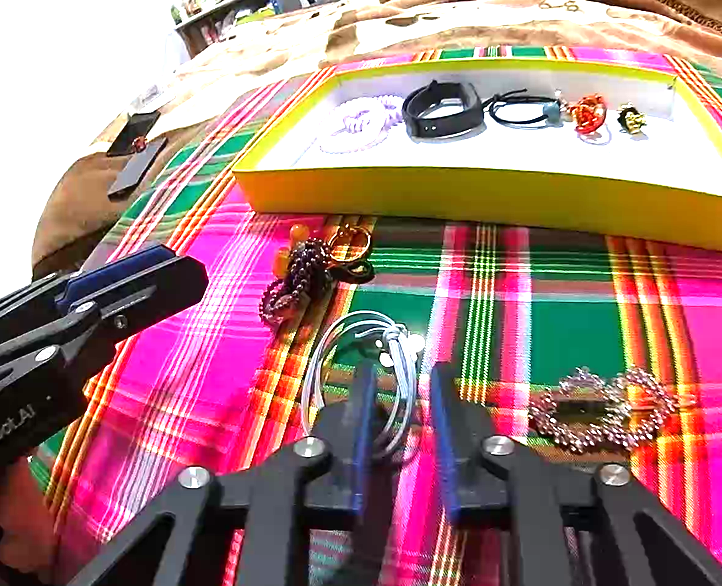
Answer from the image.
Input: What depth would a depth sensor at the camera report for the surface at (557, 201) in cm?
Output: 14.2 centimetres.
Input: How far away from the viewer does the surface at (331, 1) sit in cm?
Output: 169.4 centimetres.
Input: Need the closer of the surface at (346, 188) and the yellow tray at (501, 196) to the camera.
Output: The yellow tray at (501, 196).
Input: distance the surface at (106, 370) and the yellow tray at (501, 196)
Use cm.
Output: 23.6 centimetres.
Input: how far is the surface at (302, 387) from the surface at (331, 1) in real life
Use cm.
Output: 230.5 centimetres.
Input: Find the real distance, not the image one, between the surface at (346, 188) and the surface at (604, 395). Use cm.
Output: 14.8 centimetres.
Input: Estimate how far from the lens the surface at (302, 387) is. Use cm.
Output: 14.6 centimetres.
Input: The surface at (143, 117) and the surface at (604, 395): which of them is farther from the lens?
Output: The surface at (143, 117).
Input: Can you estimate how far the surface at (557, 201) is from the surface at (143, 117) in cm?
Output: 88.7 centimetres.
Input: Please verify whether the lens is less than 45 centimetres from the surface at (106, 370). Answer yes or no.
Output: Yes.
